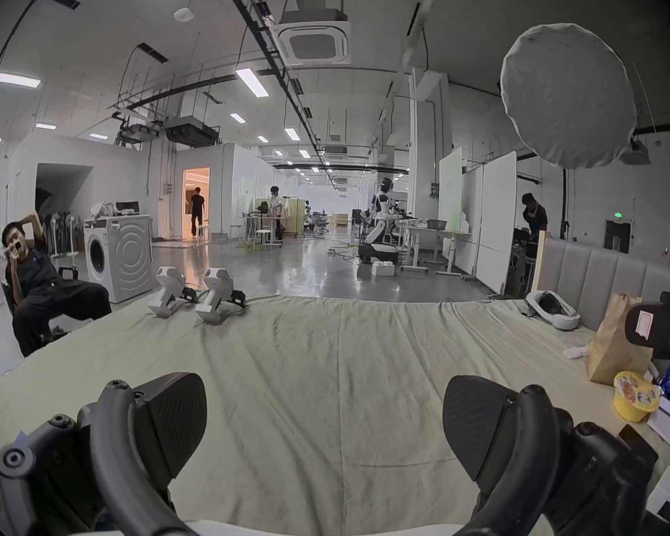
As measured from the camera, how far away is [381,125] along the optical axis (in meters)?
6.56

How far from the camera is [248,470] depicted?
0.854 feet

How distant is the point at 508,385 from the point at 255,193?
25.121 feet

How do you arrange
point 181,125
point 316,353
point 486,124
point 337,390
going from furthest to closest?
point 486,124 > point 181,125 > point 316,353 > point 337,390

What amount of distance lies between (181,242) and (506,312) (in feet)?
22.95

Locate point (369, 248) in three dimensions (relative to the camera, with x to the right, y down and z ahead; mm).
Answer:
(603, -336, 4220)

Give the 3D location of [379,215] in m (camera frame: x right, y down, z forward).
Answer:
(0.794, -0.930, 4.198)

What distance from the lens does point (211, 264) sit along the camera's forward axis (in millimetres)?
3811

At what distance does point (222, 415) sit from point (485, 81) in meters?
7.58

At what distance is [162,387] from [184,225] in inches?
311.30

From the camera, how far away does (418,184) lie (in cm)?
560.2

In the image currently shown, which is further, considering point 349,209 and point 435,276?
point 349,209

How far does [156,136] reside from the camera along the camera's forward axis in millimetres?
5204

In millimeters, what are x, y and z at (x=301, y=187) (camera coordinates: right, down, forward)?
(-1020, -2492, 7131)

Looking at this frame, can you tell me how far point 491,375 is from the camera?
0.50 metres

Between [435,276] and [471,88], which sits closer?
[435,276]

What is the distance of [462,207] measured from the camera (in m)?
3.80

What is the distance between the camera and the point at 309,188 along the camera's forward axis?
7106 mm

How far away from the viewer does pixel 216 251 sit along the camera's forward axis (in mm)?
4960

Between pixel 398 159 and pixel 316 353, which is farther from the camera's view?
pixel 398 159

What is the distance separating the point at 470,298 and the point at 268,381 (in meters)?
2.74

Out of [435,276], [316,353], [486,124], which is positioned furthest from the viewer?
[486,124]

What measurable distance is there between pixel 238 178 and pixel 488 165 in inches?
252.88
